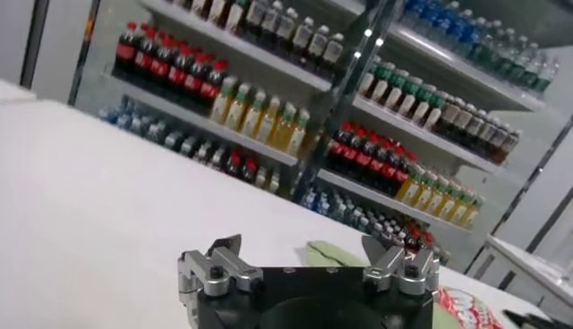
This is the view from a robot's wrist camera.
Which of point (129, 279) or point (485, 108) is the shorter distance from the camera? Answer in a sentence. Of point (129, 279) and point (485, 108), nearest the camera position is point (129, 279).
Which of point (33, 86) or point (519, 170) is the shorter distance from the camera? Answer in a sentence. Of point (33, 86) and point (519, 170), nearest the camera position is point (519, 170).
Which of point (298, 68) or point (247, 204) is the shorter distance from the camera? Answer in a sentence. Of point (298, 68) and point (247, 204), nearest the camera position is point (247, 204).
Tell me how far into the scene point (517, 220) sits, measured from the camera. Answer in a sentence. Measured from the camera, point (517, 220) is 7.2 feet away.
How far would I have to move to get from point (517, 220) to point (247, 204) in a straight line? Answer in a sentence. The distance separating point (517, 220) and point (247, 204) is roughly 8.1 feet.
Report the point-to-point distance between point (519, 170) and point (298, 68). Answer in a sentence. Between point (519, 170) and point (298, 68), the distance is 3.8 feet.
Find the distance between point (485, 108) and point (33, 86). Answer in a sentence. The vector from point (485, 108) to point (33, 86) has a length of 8.7 feet.
